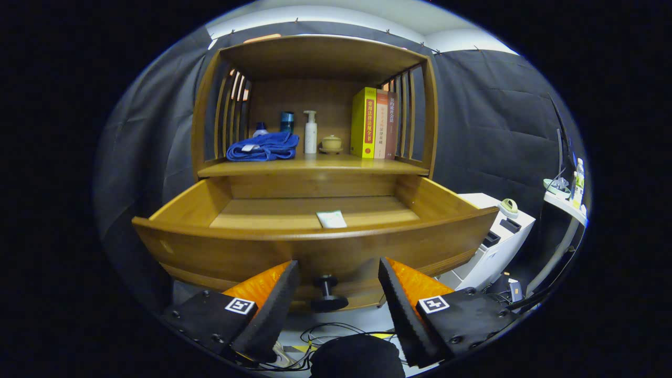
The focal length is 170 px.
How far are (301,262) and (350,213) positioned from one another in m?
0.274

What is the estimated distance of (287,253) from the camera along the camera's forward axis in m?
0.129

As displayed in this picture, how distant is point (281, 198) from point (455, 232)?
1.400 feet

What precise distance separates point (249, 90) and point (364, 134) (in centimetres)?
51.3

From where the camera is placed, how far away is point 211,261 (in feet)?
0.401

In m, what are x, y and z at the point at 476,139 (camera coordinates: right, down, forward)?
(1.042, -0.494, 0.919)

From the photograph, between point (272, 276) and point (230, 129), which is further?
point (230, 129)

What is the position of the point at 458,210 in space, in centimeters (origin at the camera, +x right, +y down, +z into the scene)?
(22.5, 3.1, 26.8)

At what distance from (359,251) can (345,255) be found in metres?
0.013

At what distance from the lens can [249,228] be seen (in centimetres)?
32.0

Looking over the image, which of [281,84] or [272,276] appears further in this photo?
[281,84]

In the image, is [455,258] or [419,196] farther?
[419,196]

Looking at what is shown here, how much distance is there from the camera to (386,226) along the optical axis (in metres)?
0.143

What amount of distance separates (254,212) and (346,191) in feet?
0.853

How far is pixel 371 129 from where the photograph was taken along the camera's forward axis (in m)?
0.500

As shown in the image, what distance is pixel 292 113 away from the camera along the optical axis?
21.75 inches

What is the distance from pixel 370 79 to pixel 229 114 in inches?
22.03

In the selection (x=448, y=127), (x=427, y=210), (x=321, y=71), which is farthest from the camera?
(x=448, y=127)

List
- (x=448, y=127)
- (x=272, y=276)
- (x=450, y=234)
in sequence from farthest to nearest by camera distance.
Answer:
(x=448, y=127) → (x=450, y=234) → (x=272, y=276)

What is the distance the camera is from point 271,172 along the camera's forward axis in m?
0.314

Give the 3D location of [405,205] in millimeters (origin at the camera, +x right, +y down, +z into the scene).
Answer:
(183, 30, 457)

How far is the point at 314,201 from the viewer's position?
46.1cm

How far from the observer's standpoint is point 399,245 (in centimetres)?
14.9
